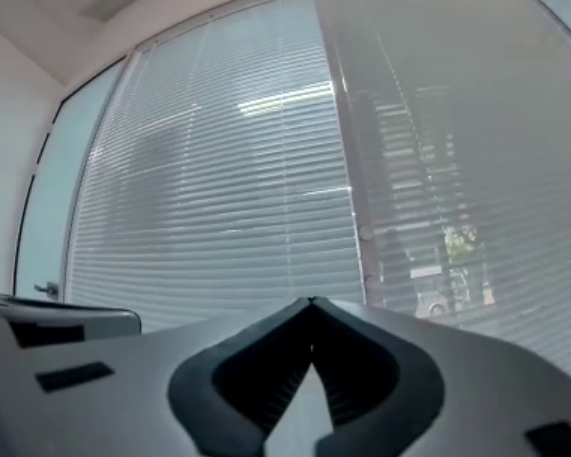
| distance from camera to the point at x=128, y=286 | 639 mm |
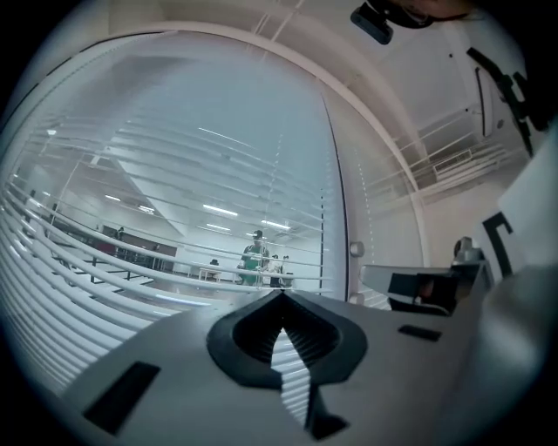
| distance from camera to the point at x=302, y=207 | 238 mm |
